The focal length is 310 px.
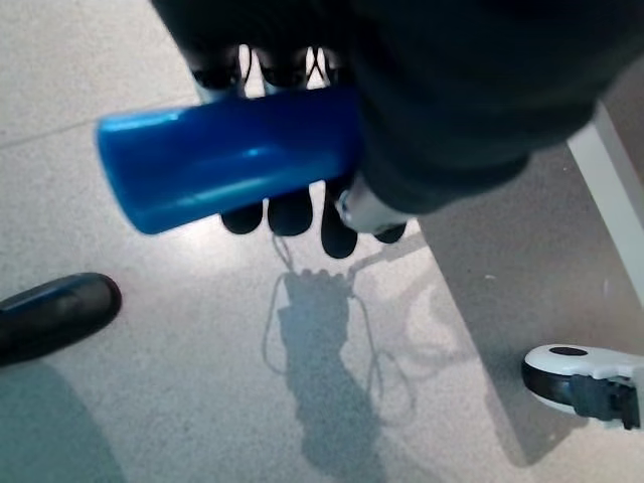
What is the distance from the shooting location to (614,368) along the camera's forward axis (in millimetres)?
341

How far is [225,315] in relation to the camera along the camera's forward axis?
381 mm

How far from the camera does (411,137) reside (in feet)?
0.23

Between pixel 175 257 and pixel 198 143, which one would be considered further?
pixel 175 257

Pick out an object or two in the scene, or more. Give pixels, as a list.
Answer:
- bed wheel (579, 377)
- blue grip (221, 162)

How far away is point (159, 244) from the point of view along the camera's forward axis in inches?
14.56

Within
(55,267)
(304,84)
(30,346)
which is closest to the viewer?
(304,84)

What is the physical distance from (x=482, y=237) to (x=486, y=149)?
0.46 meters

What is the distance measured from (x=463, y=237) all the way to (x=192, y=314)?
15.25 inches

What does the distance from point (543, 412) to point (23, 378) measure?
66.2cm

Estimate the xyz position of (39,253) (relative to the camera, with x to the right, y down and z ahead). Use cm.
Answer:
(-30.8, -0.6, 33.8)

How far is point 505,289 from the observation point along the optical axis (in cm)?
48.3

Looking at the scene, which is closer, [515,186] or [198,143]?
[198,143]

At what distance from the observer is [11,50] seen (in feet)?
1.14

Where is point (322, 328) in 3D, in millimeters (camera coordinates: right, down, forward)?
(-8, 90, 410)

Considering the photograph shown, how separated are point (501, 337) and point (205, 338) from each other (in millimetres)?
414

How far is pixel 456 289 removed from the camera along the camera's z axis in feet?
1.53

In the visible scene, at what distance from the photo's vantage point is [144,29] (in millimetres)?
390
